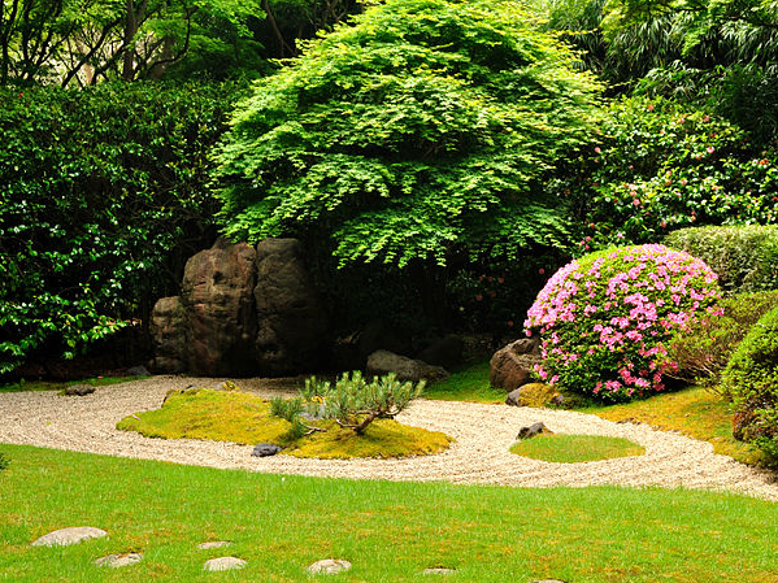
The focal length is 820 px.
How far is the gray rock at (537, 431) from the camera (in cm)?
798.8
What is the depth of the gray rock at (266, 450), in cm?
737.9
